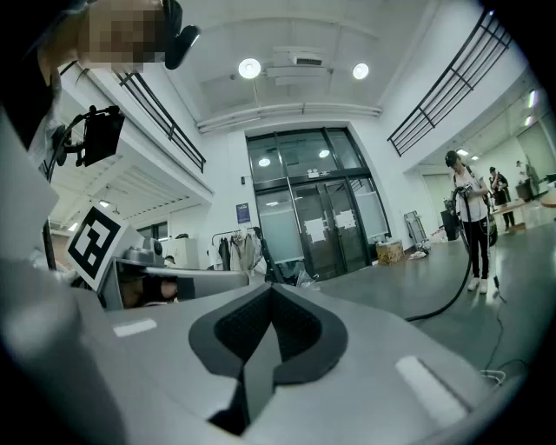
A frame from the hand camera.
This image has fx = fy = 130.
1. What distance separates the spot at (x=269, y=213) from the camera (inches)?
131.5 in.
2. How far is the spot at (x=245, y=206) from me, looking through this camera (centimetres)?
300.4 cm.
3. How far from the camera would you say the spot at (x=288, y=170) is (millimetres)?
3598 mm.
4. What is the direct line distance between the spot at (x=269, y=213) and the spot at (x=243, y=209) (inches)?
27.3 in.
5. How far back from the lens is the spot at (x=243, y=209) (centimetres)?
299.1 cm.
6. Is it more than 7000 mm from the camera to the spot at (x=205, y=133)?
Nope.
